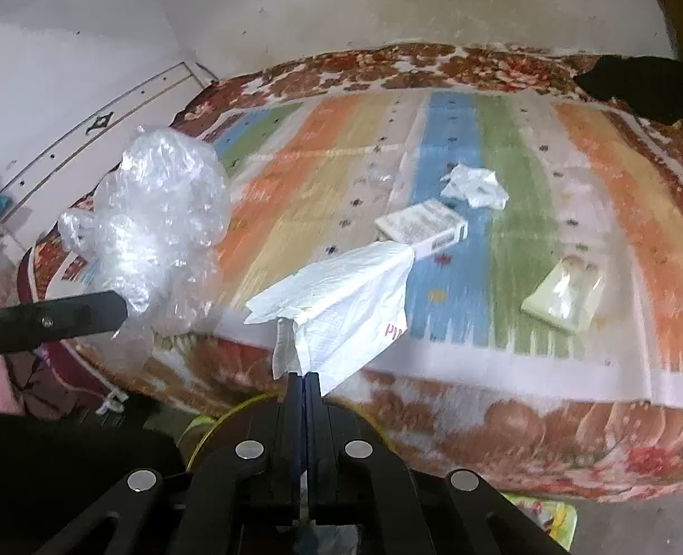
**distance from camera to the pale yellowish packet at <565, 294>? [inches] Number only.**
11

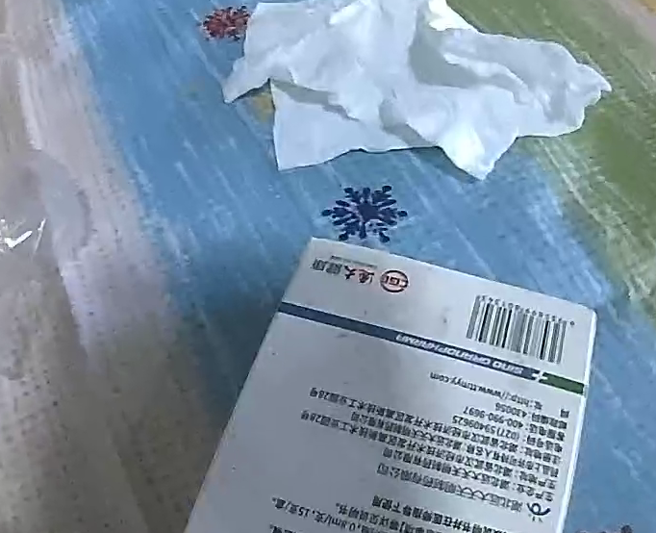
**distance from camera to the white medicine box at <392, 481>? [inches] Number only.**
4

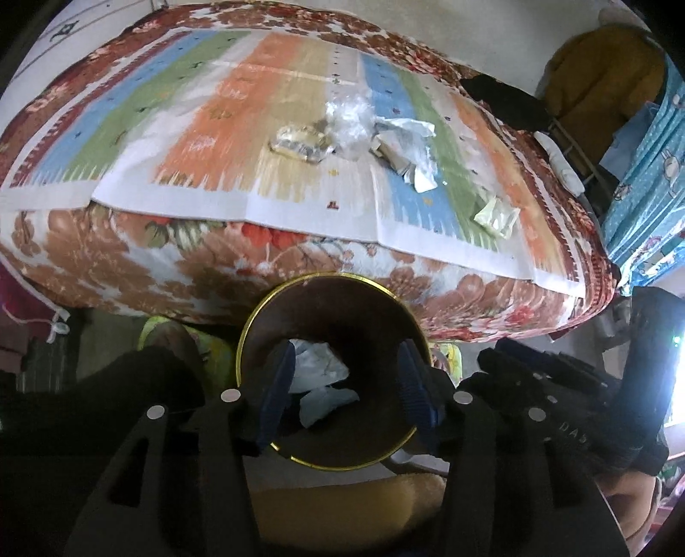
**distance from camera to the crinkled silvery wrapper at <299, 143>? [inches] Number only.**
12

